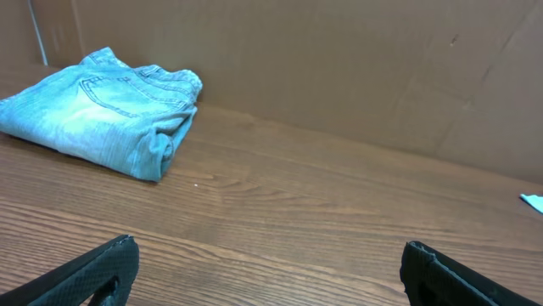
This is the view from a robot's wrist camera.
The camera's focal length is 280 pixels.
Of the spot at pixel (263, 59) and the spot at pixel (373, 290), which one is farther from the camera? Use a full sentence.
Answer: In terms of distance to the camera, between the spot at pixel (373, 290) and the spot at pixel (263, 59) the larger belongs to the spot at pixel (263, 59).
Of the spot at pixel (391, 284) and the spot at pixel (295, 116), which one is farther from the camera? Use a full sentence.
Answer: In terms of distance to the camera, between the spot at pixel (295, 116) and the spot at pixel (391, 284) the larger belongs to the spot at pixel (295, 116).
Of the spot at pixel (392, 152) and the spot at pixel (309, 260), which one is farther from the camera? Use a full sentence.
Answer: In terms of distance to the camera, between the spot at pixel (309, 260) and the spot at pixel (392, 152) the larger belongs to the spot at pixel (392, 152).
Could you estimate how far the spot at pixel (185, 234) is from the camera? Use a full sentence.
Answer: The range from the camera to the spot at pixel (185, 234) is 302 millimeters.
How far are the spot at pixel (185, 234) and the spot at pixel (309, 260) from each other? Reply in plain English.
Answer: Straight-line distance, the spot at pixel (185, 234) to the spot at pixel (309, 260): 141 millimeters.
